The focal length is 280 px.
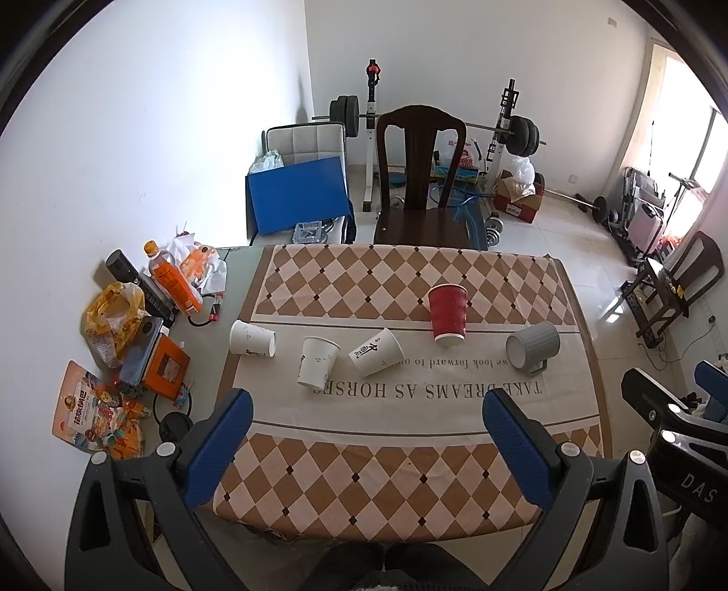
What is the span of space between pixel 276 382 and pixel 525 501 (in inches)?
22.30

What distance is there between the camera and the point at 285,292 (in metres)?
0.671

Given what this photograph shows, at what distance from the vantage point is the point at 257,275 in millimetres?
704

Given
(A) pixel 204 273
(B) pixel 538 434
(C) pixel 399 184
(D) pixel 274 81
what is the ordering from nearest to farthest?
(B) pixel 538 434, (A) pixel 204 273, (D) pixel 274 81, (C) pixel 399 184

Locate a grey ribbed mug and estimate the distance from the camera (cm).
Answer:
(533, 347), 48.9 cm

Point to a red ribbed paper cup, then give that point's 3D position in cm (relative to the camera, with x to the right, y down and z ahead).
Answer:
(447, 315), at (16.5, 1.4, 54.8)

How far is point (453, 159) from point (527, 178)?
1013 millimetres

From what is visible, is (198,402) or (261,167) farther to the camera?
(261,167)

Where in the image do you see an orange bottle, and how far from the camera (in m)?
(173, 280), 0.522 m

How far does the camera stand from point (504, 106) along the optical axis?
1.451m

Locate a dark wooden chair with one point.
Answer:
[421, 182]

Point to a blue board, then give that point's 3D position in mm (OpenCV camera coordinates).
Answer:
[298,193], at (-304, -520, 1172)

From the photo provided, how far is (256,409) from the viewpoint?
0.507 meters

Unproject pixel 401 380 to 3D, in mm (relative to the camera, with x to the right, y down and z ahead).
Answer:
(71, 144, 543)

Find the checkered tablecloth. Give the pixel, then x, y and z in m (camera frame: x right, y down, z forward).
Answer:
[364, 473], at (-0.002, 0.297, 0.440)

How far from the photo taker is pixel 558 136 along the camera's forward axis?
1.719 metres

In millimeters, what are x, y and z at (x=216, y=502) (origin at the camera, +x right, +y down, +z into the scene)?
(-290, 377, 388)

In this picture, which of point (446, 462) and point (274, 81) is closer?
point (446, 462)

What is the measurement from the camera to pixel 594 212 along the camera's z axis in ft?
6.867

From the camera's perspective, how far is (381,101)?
5.661 feet

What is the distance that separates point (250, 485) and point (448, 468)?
1.227 ft

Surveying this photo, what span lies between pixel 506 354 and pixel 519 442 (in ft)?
1.822

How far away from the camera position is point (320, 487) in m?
0.424
